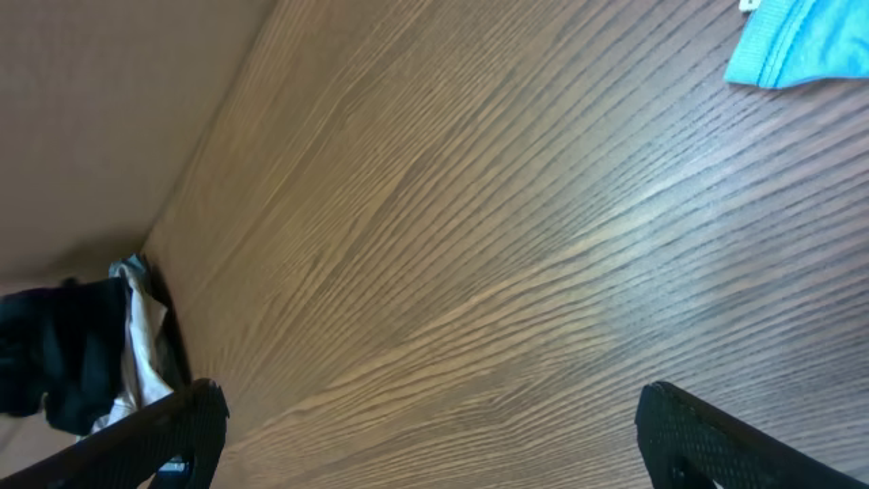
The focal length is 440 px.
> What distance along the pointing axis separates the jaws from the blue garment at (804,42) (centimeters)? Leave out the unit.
13.2
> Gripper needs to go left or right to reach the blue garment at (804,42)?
right
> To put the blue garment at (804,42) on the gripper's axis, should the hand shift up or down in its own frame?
up
